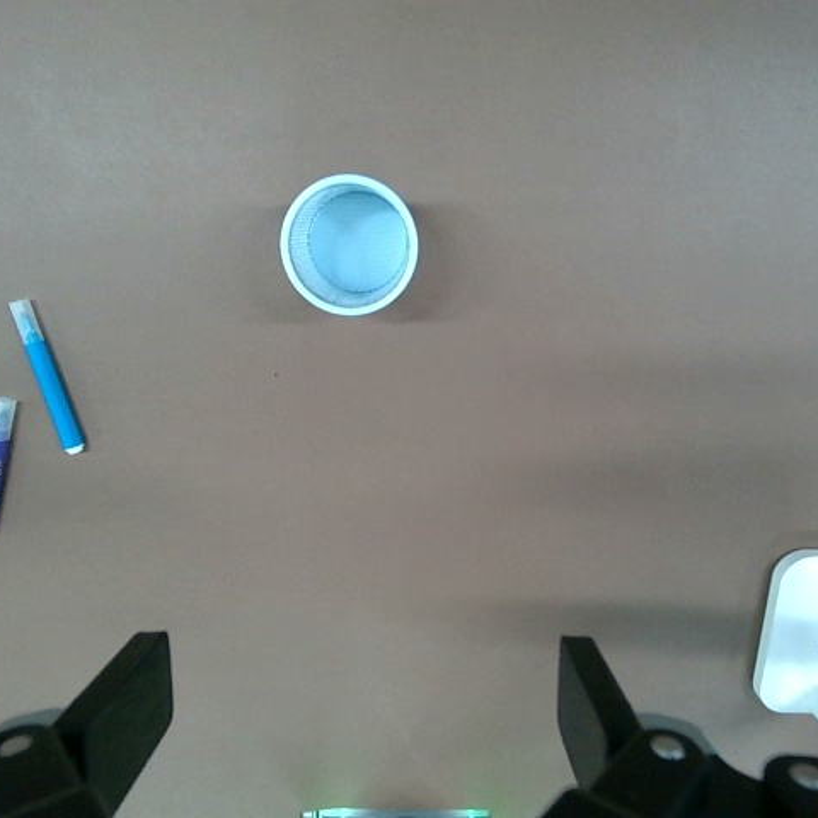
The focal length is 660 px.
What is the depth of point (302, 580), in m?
0.603
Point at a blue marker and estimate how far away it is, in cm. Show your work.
Pixel: (40, 353)
Edges: (19, 301), (77, 452)
Size in the image = √((77 − 19)² + (452 − 301)²) = 162 px
Actual size ≈ 13.2 cm
Distance = focal length × actual size ÷ size in the image = 660 × 13.2 ÷ 162 = 53.8 cm
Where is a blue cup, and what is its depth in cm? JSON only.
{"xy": [350, 246], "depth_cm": 51.8}
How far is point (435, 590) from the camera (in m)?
0.606
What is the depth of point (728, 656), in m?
0.627
